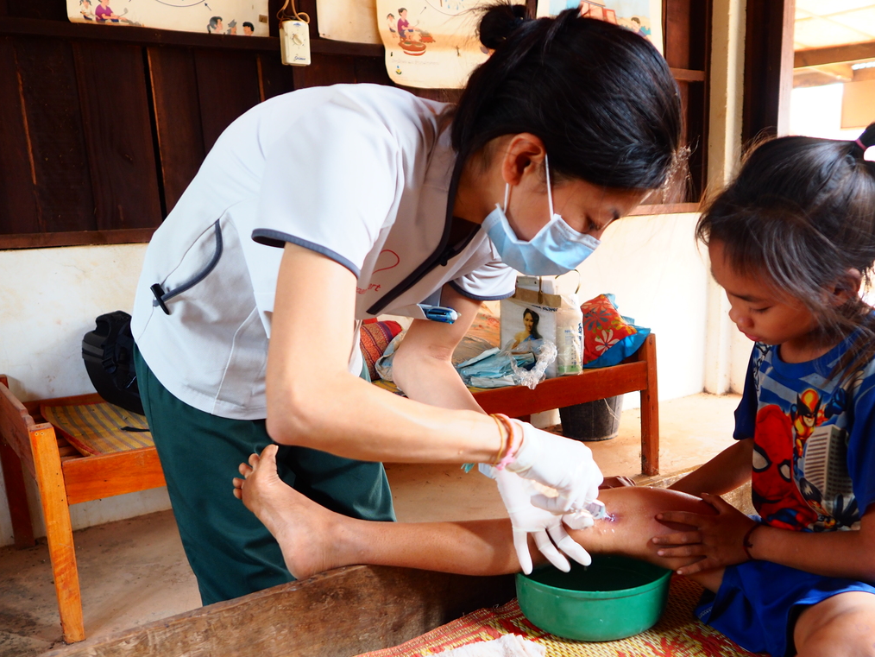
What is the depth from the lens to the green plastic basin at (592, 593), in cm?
137.6
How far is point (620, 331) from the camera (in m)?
3.387
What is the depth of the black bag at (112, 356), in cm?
260.5
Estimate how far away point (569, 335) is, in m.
3.074
